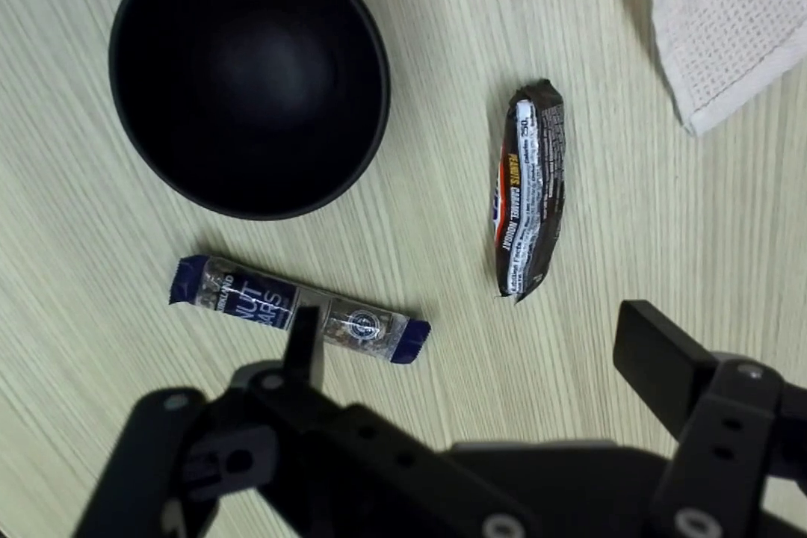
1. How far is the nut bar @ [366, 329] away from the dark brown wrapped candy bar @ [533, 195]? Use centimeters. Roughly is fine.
roughly 13 cm
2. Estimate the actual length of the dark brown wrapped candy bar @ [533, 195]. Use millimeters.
I'd put the dark brown wrapped candy bar @ [533, 195] at 127 mm.
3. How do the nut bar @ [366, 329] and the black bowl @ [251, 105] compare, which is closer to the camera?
The black bowl is closer.
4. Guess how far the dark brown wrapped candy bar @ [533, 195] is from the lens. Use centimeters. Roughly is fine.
Its depth is about 30 cm.
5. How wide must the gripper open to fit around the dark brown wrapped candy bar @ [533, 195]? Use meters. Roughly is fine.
Probably around 0.04 m.
